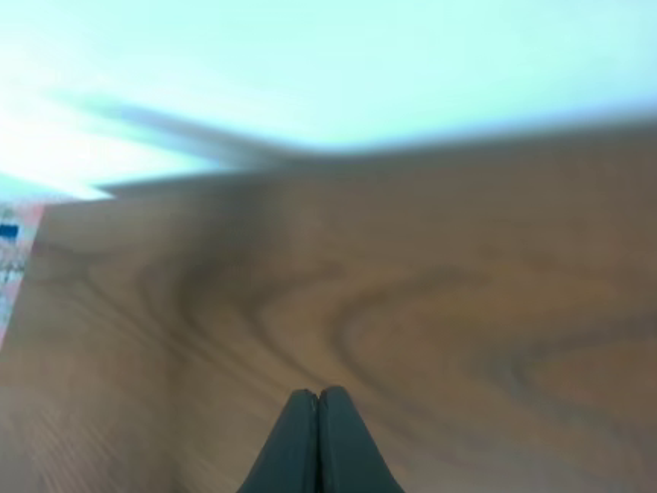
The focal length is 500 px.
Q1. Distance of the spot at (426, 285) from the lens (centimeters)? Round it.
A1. 27 centimeters

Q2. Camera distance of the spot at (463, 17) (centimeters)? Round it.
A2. 19 centimeters

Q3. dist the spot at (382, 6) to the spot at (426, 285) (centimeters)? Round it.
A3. 14 centimeters

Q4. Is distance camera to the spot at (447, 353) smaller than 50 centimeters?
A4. Yes

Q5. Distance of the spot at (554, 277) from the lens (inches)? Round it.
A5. 9 inches

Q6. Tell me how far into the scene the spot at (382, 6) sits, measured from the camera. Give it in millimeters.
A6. 196 millimeters

